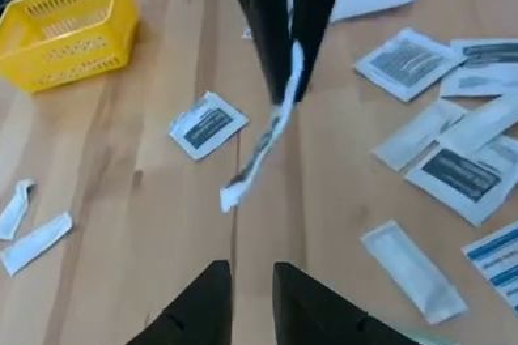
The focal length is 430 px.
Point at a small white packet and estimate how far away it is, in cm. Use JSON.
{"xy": [406, 262], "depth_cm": 22.5}
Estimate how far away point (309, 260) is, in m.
0.245
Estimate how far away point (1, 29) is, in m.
0.451
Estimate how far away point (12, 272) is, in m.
0.321
